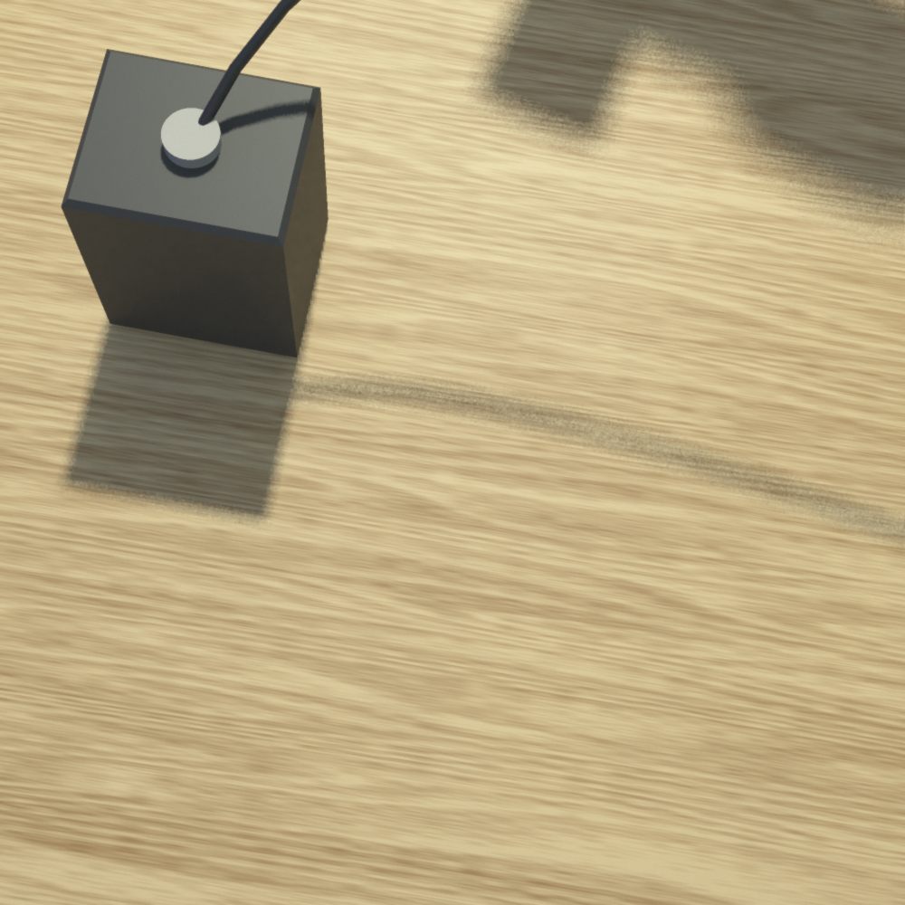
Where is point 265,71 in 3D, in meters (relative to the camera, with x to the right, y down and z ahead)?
(-0.070, -0.142, 0.551)

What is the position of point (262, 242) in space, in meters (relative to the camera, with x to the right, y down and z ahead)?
(-0.055, -0.061, 0.432)

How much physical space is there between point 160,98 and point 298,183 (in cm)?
4.9

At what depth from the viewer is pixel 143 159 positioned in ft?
1.430

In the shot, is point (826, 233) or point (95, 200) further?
point (826, 233)

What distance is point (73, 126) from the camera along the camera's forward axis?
1.769 feet

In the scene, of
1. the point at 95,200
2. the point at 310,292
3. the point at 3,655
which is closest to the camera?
the point at 95,200

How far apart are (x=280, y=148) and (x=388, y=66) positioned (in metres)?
0.130

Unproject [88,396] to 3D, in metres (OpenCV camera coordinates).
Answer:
(-0.125, -0.019, 0.507)

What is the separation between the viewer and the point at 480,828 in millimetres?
468

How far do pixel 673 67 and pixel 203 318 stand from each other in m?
0.207

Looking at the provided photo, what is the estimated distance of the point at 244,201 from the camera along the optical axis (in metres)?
0.433

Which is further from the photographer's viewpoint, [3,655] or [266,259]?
[3,655]

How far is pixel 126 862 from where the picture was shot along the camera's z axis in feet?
1.507

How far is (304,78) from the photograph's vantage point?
55.1cm

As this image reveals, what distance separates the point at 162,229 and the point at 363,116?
0.450 ft

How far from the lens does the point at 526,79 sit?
1.823 ft

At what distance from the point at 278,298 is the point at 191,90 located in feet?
0.224

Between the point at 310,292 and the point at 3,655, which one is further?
the point at 310,292

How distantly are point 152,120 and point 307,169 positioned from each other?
0.158 feet

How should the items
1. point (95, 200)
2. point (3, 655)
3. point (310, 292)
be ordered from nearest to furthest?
point (95, 200) < point (3, 655) < point (310, 292)

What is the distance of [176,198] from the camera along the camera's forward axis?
0.433 meters

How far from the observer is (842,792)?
0.478 metres
